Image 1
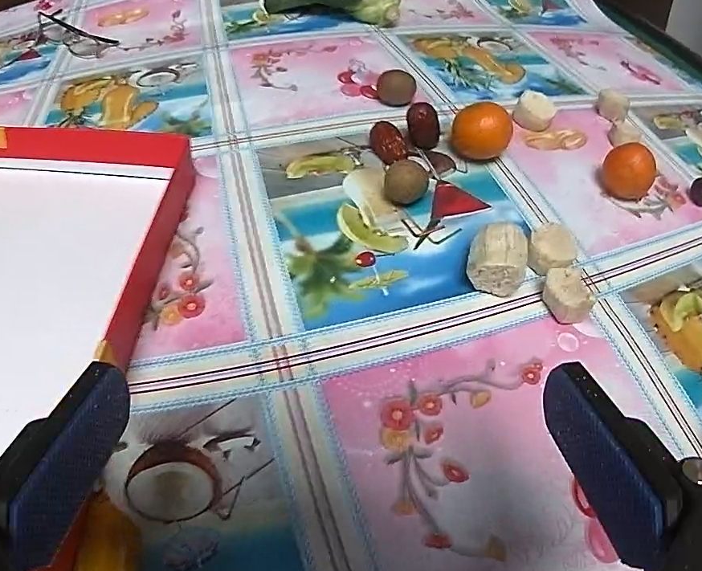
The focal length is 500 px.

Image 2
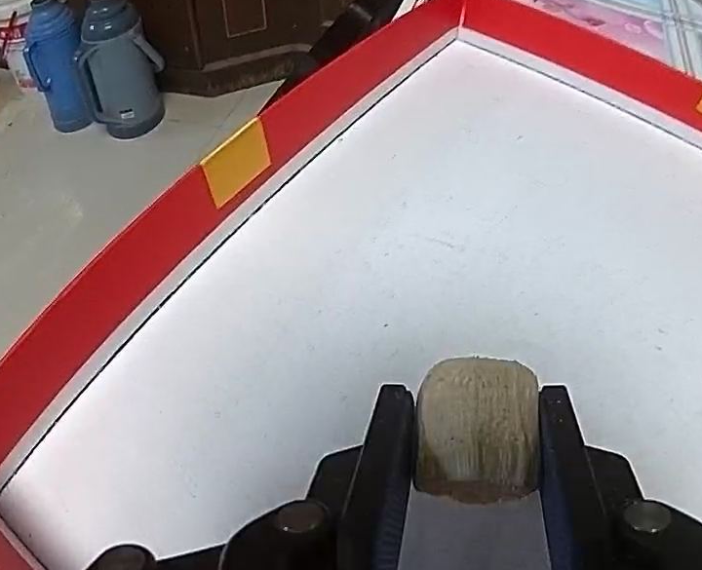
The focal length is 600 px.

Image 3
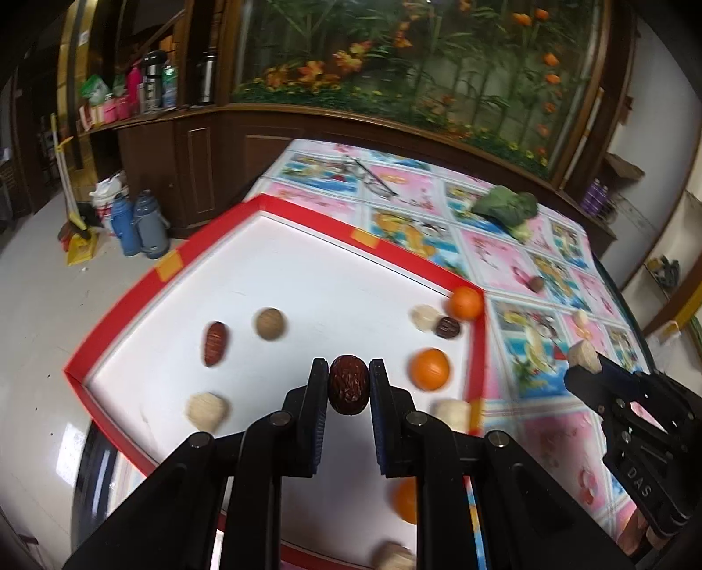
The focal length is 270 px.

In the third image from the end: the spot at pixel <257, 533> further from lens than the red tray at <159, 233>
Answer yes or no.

no

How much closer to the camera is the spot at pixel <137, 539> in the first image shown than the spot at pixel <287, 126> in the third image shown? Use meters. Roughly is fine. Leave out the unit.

0.86

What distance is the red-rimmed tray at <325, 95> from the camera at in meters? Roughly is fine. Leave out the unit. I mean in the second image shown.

0.19

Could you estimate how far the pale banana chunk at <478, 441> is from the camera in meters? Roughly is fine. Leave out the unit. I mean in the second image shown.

0.10

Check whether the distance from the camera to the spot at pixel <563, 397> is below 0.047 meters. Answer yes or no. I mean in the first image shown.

no

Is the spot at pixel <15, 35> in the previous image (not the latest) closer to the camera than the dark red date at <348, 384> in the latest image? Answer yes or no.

no

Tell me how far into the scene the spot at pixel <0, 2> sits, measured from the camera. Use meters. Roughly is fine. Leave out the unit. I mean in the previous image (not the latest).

1.25

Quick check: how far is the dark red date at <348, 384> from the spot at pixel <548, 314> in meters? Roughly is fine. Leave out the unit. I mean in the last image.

0.31

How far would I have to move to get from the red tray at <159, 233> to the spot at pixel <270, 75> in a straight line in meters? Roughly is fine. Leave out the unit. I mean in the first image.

0.18

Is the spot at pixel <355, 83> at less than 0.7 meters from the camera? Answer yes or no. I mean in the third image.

no

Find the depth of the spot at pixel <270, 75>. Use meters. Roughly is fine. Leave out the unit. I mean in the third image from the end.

0.32

